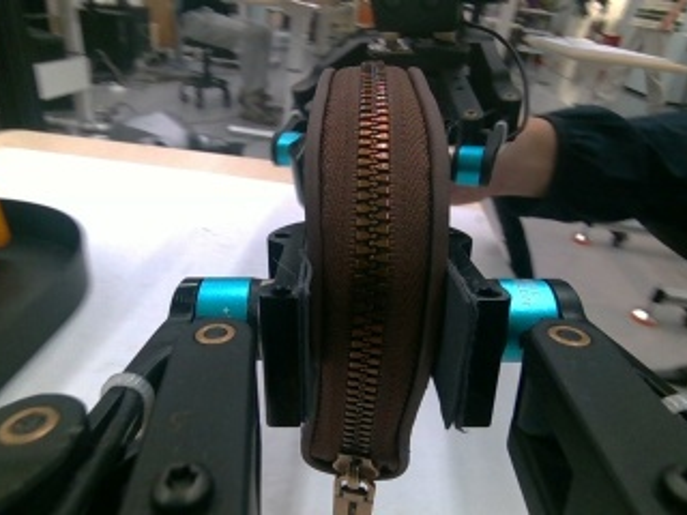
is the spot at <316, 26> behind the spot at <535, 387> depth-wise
Yes

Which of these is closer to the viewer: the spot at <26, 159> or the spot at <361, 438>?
The spot at <361, 438>

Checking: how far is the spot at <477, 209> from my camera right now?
475 millimetres

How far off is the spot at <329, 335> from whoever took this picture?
91 millimetres

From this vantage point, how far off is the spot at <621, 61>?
2315 millimetres

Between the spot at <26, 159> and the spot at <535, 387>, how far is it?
526 millimetres

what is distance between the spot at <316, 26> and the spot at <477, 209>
2649 millimetres

